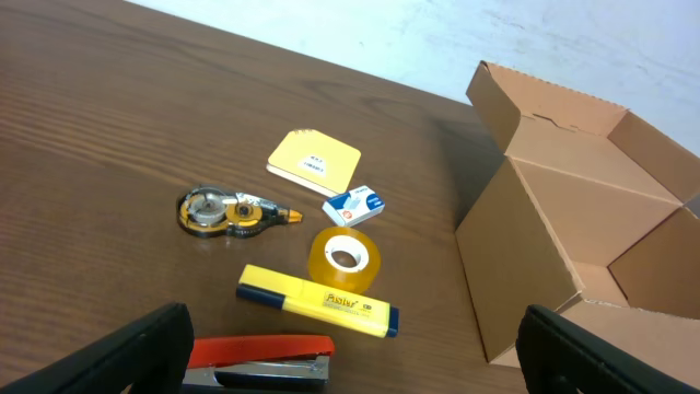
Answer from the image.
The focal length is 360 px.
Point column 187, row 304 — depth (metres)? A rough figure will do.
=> Looks like 0.23 m.
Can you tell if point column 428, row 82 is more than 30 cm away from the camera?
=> yes
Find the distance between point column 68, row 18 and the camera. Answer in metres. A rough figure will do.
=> The camera is 0.45 m from point column 68, row 18.
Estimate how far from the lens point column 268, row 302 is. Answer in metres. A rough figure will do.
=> It's roughly 0.24 m from the lens.
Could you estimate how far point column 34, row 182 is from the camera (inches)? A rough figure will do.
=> About 10 in.
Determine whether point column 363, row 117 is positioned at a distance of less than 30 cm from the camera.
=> no
